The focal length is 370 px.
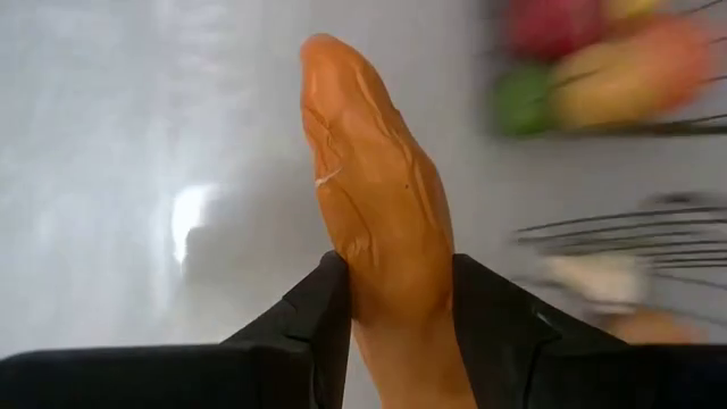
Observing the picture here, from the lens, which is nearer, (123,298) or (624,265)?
(123,298)

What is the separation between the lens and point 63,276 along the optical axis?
19.5 centimetres

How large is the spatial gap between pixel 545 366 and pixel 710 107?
0.388m

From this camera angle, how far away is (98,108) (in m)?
0.199

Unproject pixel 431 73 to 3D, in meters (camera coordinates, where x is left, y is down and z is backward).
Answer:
(-0.043, -0.092, -0.249)

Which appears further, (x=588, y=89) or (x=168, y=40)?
(x=588, y=89)

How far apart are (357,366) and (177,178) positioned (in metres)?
0.159

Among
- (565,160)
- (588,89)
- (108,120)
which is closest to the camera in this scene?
(108,120)

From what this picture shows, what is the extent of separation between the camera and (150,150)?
0.675ft

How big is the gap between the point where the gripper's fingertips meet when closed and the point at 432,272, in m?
0.015

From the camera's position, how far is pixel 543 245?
0.891ft

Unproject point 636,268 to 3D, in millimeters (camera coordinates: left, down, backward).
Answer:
(-217, 49, -294)

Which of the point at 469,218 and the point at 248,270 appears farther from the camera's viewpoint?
the point at 469,218

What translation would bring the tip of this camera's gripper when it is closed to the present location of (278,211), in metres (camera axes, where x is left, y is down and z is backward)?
(0.064, -0.017, -0.114)

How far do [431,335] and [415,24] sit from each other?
0.710ft

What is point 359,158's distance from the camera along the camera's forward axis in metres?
0.097

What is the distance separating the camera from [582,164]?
0.918 feet

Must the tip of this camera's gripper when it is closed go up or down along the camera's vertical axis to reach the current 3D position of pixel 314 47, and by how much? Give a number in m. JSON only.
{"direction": "up", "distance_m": 0.064}

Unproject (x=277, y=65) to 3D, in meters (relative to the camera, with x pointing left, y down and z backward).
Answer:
(0.055, -0.087, -0.223)

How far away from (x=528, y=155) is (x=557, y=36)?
3.11 inches

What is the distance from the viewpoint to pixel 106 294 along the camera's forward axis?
20.0cm

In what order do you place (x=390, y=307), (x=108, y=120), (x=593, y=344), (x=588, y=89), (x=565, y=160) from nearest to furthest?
1. (x=593, y=344)
2. (x=390, y=307)
3. (x=108, y=120)
4. (x=588, y=89)
5. (x=565, y=160)

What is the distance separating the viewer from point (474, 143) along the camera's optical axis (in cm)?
25.7

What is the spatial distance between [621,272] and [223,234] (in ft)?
0.980

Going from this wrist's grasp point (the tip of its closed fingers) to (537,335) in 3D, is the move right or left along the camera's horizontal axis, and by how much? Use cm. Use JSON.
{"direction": "right", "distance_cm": 1.8}

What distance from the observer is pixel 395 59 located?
0.796 ft

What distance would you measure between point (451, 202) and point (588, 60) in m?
0.124
